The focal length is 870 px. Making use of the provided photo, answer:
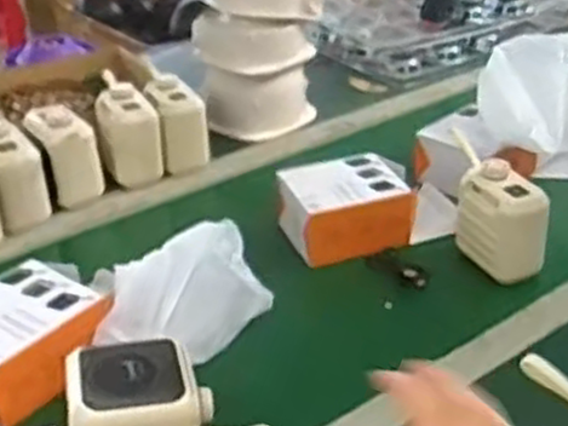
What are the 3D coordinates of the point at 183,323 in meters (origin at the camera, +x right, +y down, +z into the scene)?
(-0.083, 0.092, 0.730)

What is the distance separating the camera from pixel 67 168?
94.5 cm

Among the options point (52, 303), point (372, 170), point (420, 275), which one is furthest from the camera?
point (372, 170)

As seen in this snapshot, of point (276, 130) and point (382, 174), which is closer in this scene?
point (382, 174)

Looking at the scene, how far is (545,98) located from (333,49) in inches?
19.63

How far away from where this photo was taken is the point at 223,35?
1.095m

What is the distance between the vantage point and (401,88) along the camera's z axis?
1273 millimetres

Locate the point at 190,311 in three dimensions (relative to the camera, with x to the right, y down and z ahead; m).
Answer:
(-0.077, 0.082, 0.733)

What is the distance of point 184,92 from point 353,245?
11.88 inches

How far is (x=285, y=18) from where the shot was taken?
42.01 inches

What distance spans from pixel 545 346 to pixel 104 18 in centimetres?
140.8

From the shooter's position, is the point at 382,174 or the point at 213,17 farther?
the point at 213,17

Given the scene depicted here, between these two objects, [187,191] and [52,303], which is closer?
[52,303]

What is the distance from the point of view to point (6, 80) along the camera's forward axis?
3.968 ft

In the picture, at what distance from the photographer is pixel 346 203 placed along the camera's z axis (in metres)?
0.839

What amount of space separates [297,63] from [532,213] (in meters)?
0.415

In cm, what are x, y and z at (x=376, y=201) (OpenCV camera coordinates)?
(9.0, -1.1, 83.7)

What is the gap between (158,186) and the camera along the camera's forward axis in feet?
3.335

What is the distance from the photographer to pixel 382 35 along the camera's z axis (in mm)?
1334

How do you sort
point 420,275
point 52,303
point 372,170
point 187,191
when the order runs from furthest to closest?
point 187,191
point 372,170
point 420,275
point 52,303

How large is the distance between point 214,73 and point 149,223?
0.225 m

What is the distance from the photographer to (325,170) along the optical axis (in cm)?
90.9

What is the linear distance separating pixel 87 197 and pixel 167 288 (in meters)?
0.273
